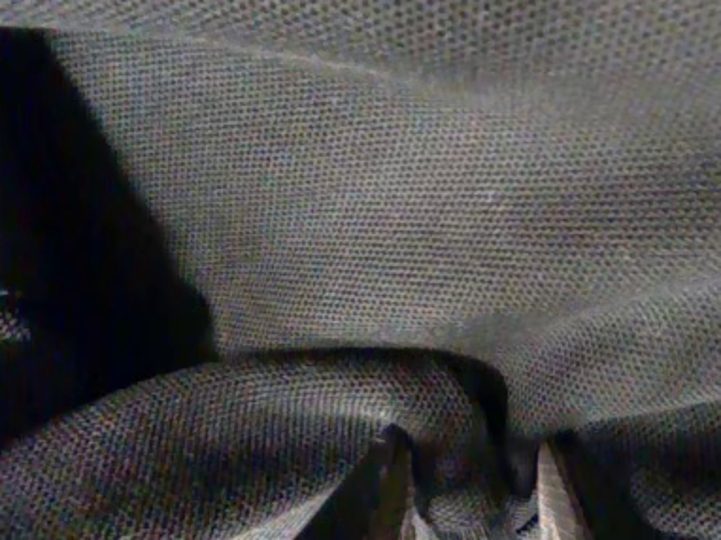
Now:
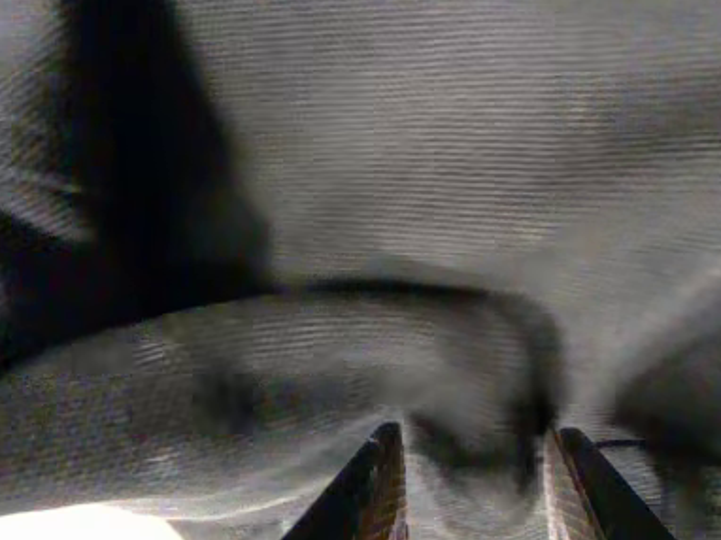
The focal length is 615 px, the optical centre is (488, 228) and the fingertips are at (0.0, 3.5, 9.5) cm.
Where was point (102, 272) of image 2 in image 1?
[42, 368]
